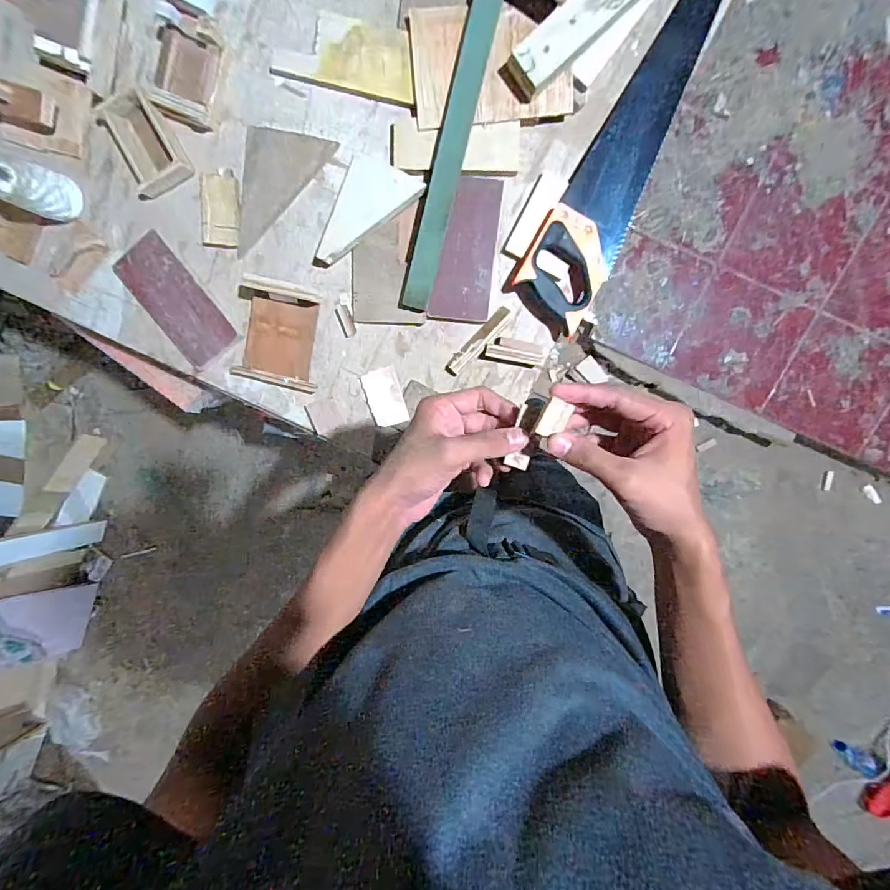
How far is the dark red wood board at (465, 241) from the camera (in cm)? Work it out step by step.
Endpoints: (475, 176), (457, 322)
Real size ≈ 21.0 cm
Apparent size = √((475 - 457)² + (322 - 176)²) = 147 px
Focal length ≈ 440 px
Distance from the camera = focal length × real size / apparent size = 440 × 21.0 / 147 = 62.9 cm
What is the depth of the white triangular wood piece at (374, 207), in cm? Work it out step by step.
Endpoints: (368, 156), (324, 267)
Real size ≈ 16.9 cm
Apparent size = √((368 - 324)² + (267 - 156)²) = 119 px
Distance from the camera = focal length × real size / apparent size = 440 × 16.9 / 119 = 62.5 cm
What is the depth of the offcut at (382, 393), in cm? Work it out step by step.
Endpoints: (376, 369), (395, 427)
Real size ≈ 9.7 cm
Apparent size = √((395 - 376)² + (427 - 369)²) = 61 px
Distance from the camera = focal length × real size / apparent size = 440 × 9.7 / 61 = 70.0 cm
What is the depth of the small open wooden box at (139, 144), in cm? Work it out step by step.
Endpoints: (117, 94), (171, 190)
Real size ≈ 15.3 cm
Apparent size = √((171 - 117)² + (190 - 94)²) = 110 px
Distance from the camera = focal length × real size / apparent size = 440 × 15.3 / 110 = 61.2 cm
